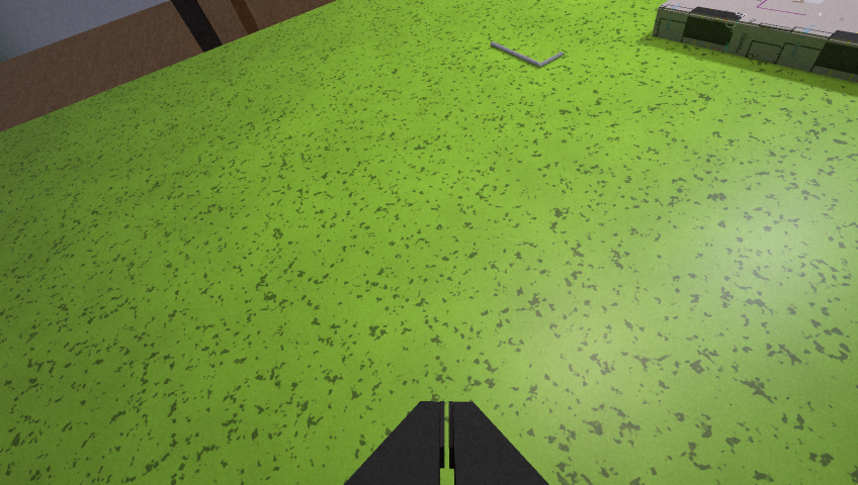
### How far does the hex key at [526, 58] sit to either side of the jaws? Give it in centimetres.
right: 5.9

### remaining TCP advance to the surface at [809, 318]? Give it in centimetres. Digits only.
5.0

### Do I correct left or right to get aligned with the surface at [809, 318]?
right

### I want to know how far the hex key at [526, 58] is from the camera. Give it in centimetres. Digits only.
29.7

### After a 1.8 centimeters push forward along its pointing axis, is the end effector still shy of the surface at [253, 425]? True or false?
true

### What is the separation between the fingertips and the surface at [65, 319]? Give it in centimetres. Digits only.
23.8

### Where does the surface at [253, 425] sit, left or right, with respect to the gripper?
left

